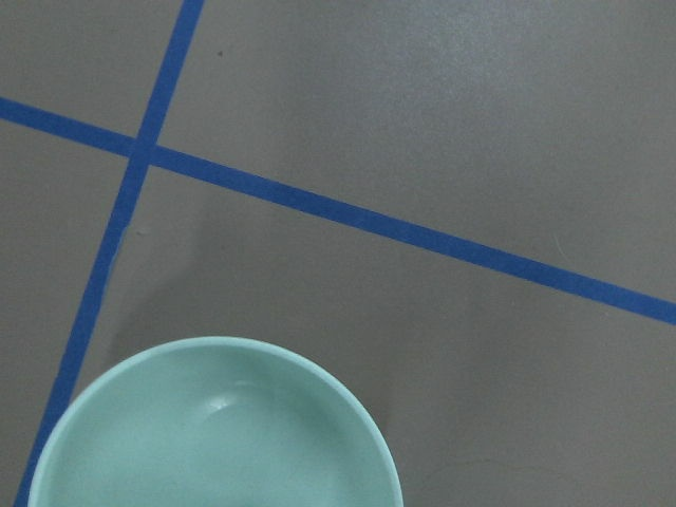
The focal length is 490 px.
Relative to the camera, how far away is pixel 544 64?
0.769 feet

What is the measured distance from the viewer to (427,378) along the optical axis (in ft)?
0.76

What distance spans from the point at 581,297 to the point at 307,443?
146 millimetres

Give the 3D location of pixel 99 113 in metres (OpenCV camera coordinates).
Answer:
(-0.114, -0.066, 0.233)

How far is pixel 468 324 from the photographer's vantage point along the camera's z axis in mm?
233

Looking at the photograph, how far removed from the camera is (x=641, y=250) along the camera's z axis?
9.22 inches

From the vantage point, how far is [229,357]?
0.19 m

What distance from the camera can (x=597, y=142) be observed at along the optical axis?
0.23 m

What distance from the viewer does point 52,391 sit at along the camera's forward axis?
0.756 feet

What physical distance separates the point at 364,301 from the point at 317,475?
3.19 inches

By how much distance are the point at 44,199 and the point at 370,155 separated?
157mm

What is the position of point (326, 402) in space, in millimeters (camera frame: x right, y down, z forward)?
(-5, 61, 195)

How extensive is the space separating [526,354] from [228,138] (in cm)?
17.6

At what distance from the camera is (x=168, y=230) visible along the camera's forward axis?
9.15 inches

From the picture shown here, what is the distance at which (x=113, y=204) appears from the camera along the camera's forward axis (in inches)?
9.15

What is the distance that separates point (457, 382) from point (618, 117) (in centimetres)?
14.9

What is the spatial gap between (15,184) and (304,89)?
0.15 m

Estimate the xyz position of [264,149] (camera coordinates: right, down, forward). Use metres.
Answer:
(-0.035, -0.049, 0.233)
